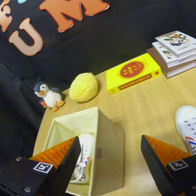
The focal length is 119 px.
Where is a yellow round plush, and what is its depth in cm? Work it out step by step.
Position in the image: (84, 87)
Edges: (69, 87), (98, 87)
Span in pixels = 98 - 69 = 29 px
Physical span: about 14.7 cm
Depth = focal length * physical span / span in pixels = 119 * 14.7 / 29 = 60.3 cm
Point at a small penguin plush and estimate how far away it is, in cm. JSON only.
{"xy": [49, 96], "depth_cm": 68.0}
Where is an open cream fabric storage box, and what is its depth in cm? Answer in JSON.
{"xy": [105, 147], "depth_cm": 24.4}
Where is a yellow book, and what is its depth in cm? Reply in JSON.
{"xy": [132, 72], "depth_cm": 55.5}
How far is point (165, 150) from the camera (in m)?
0.095
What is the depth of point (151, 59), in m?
0.555
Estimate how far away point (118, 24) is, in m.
0.613
